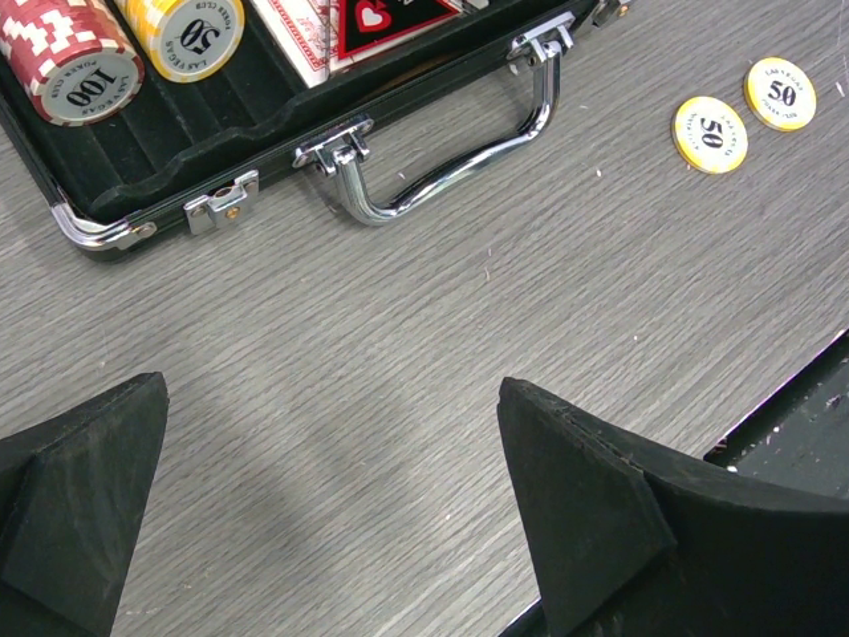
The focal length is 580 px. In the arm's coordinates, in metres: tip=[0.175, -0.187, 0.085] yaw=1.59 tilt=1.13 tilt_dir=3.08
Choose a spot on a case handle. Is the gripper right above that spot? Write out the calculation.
Case handle: pixel (334, 151)
Where the gripper would land: (298, 414)
Offset right in the picture ~ 0.007 m
Offset up in the picture ~ 0.091 m
Picture right, in the arm's axes = (cos(yaw), sin(yaw)) = (cos(1.59), sin(1.59)) = (-0.019, 1.000)
Picture up, in the arm's axes = (-sin(yaw), cos(yaw)) = (-1.000, -0.019)
Move = offset right * picture right + offset up * picture up = 0.007 * (-0.019, 1.000) + 0.091 * (-1.000, -0.019) = (-0.091, 0.005) m
New position = tip + move = (0.175, -0.187) + (-0.091, 0.005) = (0.084, -0.182) m
Length of the move = sqrt((-0.091)**2 + 0.005**2) = 0.091 m
Lined up (within 0.02 m)? 0.091 >= 0.02, so no
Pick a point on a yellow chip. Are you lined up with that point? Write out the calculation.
Yellow chip: pixel (710, 133)
Where the gripper would land: (298, 414)
Offset right in the picture ~ 0.197 m
Offset up in the picture ~ 0.138 m
Picture right, in the arm's axes = (cos(yaw), sin(yaw)) = (cos(1.59), sin(1.59)) = (-0.019, 1.000)
Picture up, in the arm's axes = (-sin(yaw), cos(yaw)) = (-1.000, -0.019)
Move = offset right * picture right + offset up * picture up = 0.197 * (-0.019, 1.000) + 0.138 * (-1.000, -0.019) = (-0.142, 0.194) m
New position = tip + move = (0.175, -0.187) + (-0.142, 0.194) = (0.033, 0.007) m
Length of the move = sqrt((-0.142)**2 + 0.194**2) = 0.240 m
Lined up (within 0.02 m)? 0.240 >= 0.02, so no
